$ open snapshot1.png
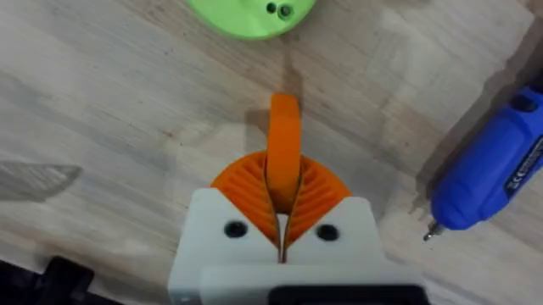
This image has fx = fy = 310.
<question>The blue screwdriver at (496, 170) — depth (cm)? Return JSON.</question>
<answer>{"answer_cm": 21.7}</answer>
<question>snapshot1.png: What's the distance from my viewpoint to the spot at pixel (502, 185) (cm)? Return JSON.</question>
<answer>{"answer_cm": 21.7}</answer>
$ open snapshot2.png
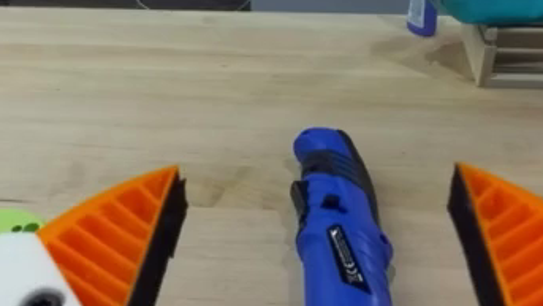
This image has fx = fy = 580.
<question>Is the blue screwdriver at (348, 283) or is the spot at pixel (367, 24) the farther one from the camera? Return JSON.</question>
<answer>{"answer": "spot at pixel (367, 24)"}</answer>
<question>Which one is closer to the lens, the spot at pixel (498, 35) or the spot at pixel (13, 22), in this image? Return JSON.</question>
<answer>{"answer": "spot at pixel (498, 35)"}</answer>
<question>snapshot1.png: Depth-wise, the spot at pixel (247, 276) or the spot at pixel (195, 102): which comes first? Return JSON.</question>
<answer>{"answer": "spot at pixel (247, 276)"}</answer>
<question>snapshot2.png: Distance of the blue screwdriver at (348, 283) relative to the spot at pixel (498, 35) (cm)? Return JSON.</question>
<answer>{"answer_cm": 29.6}</answer>
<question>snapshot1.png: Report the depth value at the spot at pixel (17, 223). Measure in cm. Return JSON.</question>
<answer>{"answer_cm": 29.8}</answer>
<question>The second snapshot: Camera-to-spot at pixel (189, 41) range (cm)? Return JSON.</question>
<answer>{"answer_cm": 60.8}</answer>
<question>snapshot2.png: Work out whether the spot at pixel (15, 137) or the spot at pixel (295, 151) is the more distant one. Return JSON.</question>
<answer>{"answer": "spot at pixel (15, 137)"}</answer>
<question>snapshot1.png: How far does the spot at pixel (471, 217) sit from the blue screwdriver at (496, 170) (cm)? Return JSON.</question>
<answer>{"answer_cm": 3.9}</answer>
